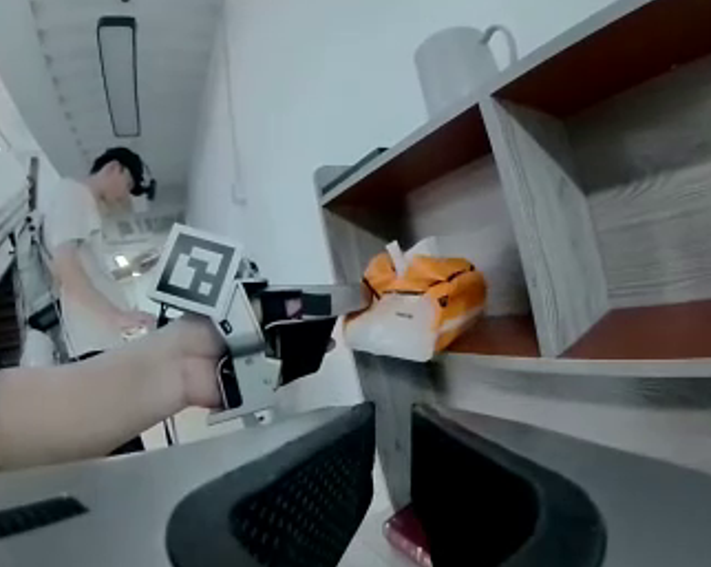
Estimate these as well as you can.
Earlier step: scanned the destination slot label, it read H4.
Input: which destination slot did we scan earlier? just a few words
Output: Slot H4
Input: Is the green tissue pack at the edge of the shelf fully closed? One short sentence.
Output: The pack is orange and white, not green, and tissue is sticking out of it.
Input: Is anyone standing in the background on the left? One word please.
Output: Yes
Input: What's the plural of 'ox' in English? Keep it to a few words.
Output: Oxen
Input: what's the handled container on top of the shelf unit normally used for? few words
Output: Holding or pouring drinks
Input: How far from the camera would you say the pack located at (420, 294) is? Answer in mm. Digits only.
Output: 282
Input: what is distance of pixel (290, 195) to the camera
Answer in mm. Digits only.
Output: 937
